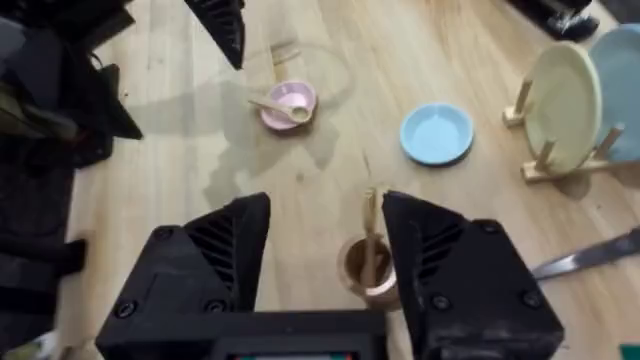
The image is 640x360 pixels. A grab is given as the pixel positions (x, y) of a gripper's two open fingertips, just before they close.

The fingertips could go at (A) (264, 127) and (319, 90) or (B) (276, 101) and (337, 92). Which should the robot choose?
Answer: A

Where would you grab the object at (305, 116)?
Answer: [[259, 116], [320, 95]]

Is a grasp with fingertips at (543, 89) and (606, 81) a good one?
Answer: Yes

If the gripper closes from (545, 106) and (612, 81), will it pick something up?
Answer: Yes

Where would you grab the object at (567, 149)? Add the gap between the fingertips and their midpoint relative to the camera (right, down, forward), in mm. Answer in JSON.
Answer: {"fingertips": [[527, 65], [597, 55]], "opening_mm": 53, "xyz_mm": [203, -98, 313]}

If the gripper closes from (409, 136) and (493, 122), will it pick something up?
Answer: No

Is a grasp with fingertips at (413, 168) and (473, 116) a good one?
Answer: Yes

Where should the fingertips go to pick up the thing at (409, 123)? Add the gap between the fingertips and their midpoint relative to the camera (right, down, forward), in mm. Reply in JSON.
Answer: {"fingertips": [[395, 140], [478, 131]], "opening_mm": 90, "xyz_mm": [126, -44, 414]}

